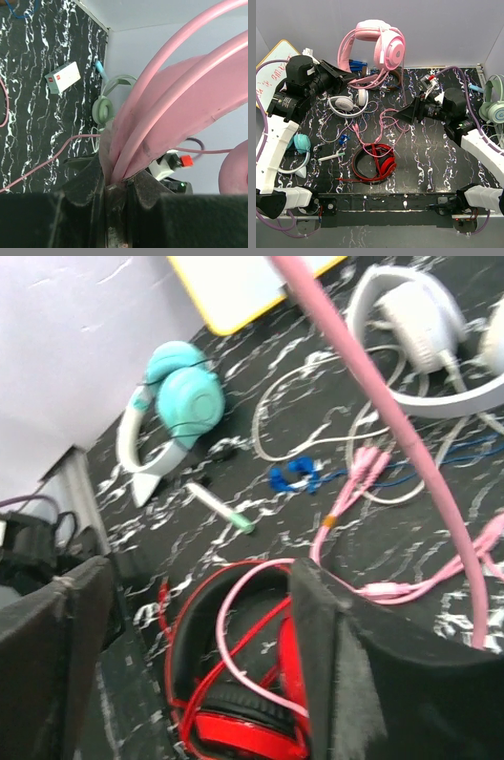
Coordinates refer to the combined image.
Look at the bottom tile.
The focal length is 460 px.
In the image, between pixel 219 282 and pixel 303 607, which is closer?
pixel 303 607

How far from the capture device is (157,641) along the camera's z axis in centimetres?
49.3

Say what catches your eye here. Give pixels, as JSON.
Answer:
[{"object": "pink cord", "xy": [378, 467]}]

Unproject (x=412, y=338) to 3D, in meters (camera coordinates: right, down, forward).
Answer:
(0.138, -0.146, 0.403)

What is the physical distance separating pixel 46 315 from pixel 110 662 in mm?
500

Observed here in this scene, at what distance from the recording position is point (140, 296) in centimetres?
68.9

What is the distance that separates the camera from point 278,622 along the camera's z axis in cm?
42.1

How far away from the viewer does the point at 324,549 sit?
43.0cm

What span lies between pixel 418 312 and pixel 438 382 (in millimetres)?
71

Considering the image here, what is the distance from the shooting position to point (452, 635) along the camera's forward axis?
13.36 inches

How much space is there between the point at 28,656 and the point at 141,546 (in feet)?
1.67

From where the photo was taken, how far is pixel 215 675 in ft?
1.14

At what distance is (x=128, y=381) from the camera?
0.76m

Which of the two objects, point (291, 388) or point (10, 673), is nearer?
point (10, 673)

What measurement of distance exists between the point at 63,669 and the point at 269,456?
0.44 meters

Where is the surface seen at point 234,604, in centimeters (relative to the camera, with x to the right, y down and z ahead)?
(-1.8, 9.7, 45.7)

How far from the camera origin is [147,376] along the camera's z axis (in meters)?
0.62

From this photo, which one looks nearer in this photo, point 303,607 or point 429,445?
point 303,607
